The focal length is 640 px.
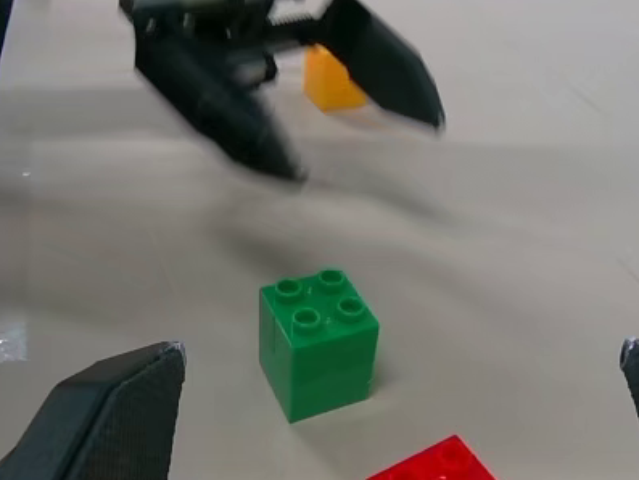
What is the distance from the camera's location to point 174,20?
0.224m

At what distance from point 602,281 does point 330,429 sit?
5.88 inches

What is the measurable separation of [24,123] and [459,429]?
0.275 metres

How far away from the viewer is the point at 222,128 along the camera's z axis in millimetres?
213

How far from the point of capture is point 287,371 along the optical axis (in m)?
0.196

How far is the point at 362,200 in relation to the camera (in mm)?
312

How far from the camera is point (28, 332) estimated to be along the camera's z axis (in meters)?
0.230

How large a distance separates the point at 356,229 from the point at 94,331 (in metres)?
0.123

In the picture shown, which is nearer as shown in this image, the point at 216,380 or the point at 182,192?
the point at 216,380

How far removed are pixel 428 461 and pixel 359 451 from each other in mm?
52

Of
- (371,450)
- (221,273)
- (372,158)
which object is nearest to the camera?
(371,450)

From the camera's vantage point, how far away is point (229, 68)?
221 mm

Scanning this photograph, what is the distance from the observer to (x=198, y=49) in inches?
8.80

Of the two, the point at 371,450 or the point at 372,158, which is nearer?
the point at 371,450

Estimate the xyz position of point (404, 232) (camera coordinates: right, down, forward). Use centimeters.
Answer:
(3.9, -0.3, 29.4)

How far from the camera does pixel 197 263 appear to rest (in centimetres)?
26.6

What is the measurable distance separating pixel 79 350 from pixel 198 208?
0.094 meters

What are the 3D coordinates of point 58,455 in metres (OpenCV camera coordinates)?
(-0.027, 0.022, 0.064)

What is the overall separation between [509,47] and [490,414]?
360mm

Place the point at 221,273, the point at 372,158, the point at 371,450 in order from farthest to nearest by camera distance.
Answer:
the point at 372,158
the point at 221,273
the point at 371,450

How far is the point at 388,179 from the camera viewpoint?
1.078ft

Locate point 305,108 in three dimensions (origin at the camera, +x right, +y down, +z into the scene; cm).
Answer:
(-0.8, -7.6, 38.2)
